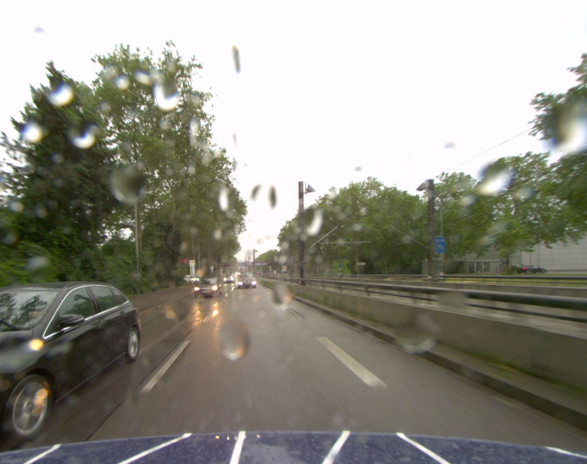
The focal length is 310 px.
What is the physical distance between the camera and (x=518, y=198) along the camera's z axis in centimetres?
4826

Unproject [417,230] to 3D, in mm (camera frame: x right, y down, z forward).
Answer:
(26486, 303, 74536)

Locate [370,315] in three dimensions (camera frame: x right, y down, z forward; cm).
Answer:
(205, 232, 870)

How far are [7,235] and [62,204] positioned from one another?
259 centimetres

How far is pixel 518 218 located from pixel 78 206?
47031 mm

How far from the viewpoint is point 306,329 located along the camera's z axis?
848 cm

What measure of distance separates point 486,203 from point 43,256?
168ft

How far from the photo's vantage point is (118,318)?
4.69 meters

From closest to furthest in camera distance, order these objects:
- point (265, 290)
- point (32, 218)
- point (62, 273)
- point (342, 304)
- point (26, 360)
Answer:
point (26, 360), point (342, 304), point (32, 218), point (62, 273), point (265, 290)

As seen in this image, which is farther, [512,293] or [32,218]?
[512,293]

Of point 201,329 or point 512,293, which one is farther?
point 512,293

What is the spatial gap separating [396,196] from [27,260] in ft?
212

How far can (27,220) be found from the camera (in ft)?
39.9

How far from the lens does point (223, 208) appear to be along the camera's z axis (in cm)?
3779

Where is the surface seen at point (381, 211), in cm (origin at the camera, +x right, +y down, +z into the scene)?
(1571, -345, 6259)

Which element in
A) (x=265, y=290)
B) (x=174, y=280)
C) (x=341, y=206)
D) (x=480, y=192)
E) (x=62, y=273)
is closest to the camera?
(x=62, y=273)

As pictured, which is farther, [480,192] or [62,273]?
[480,192]

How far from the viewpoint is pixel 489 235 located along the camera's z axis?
4983 centimetres

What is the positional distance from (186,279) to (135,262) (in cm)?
2139

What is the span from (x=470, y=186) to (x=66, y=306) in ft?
193

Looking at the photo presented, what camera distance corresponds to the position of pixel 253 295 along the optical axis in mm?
21007

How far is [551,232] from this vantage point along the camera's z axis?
148ft

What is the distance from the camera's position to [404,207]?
76420mm
